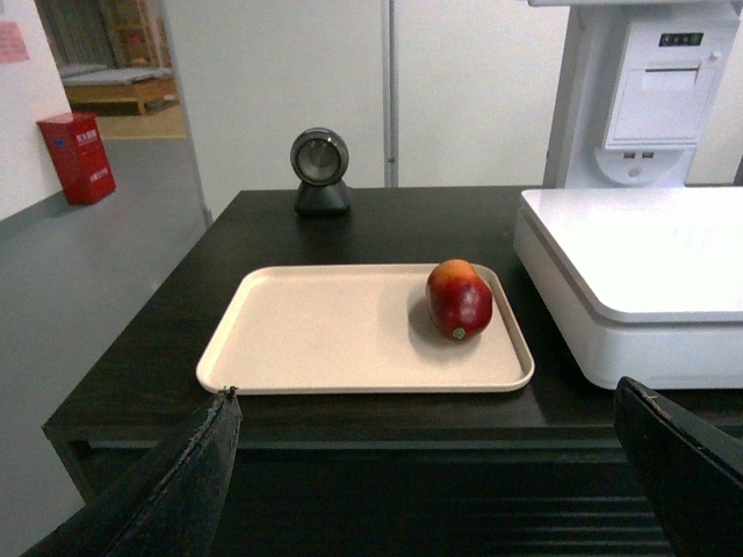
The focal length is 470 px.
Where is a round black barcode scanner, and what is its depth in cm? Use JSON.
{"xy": [322, 168], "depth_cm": 73.5}
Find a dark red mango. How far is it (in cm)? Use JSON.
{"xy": [460, 299], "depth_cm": 43.0}
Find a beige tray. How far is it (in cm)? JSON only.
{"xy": [324, 335], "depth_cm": 47.3}
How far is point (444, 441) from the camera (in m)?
0.37
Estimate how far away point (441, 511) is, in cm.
40.1
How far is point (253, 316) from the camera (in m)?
0.51
